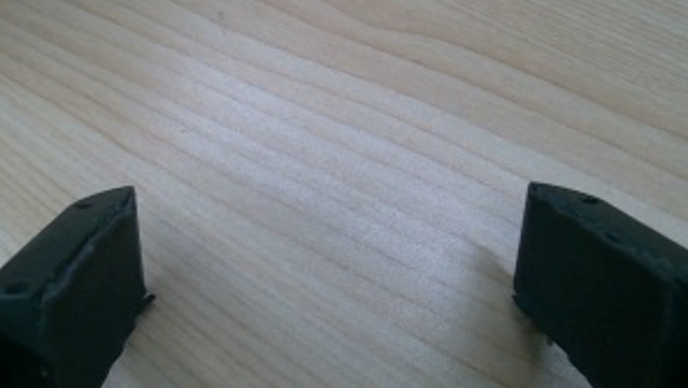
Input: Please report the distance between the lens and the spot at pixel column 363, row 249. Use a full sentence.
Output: The distance from the camera to the spot at pixel column 363, row 249 is 107 mm.
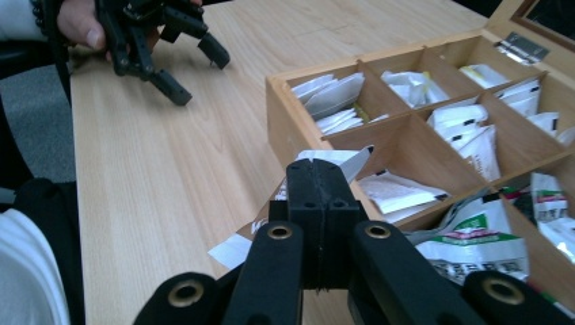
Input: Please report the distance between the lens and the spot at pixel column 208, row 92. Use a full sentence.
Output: The distance from the camera to the spot at pixel column 208, row 92 is 338 mm.
